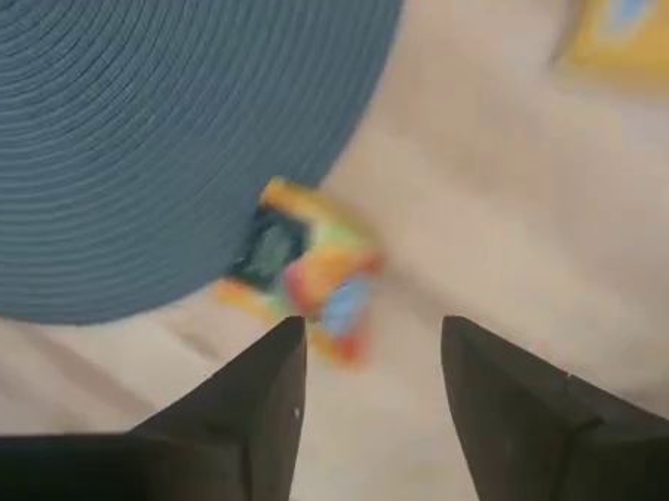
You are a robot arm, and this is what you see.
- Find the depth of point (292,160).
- Approx. 209 mm.
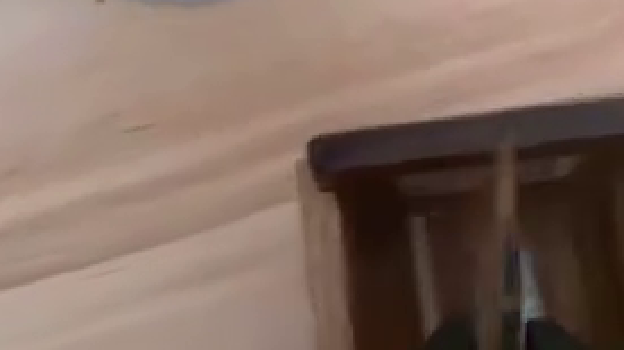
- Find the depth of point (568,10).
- Approx. 208 mm.
